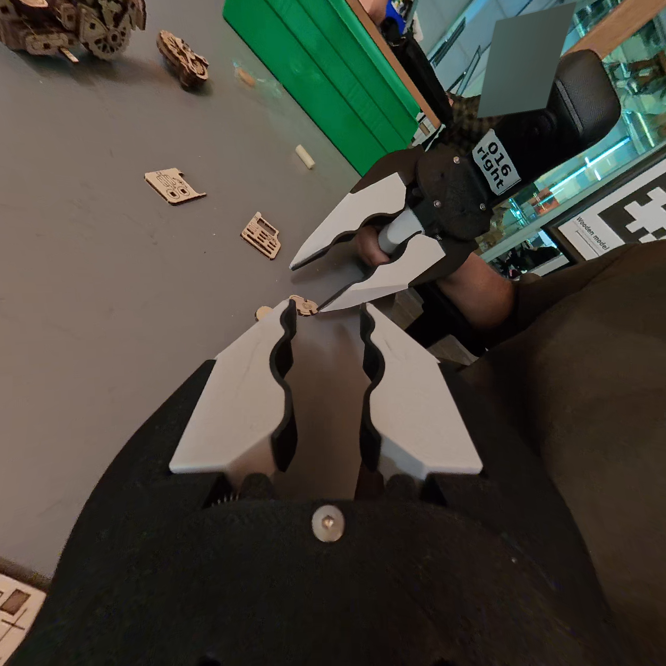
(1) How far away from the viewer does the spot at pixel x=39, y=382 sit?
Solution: 10.1 cm
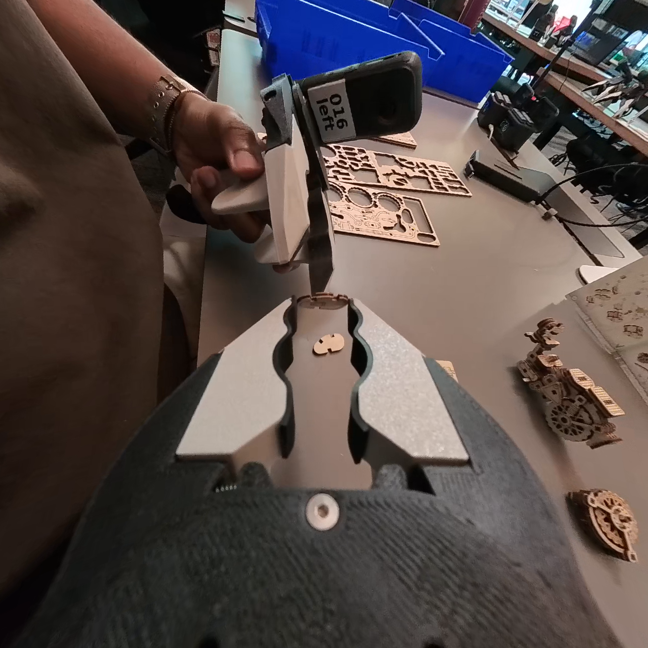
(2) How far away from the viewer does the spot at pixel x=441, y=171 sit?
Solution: 45.8 cm
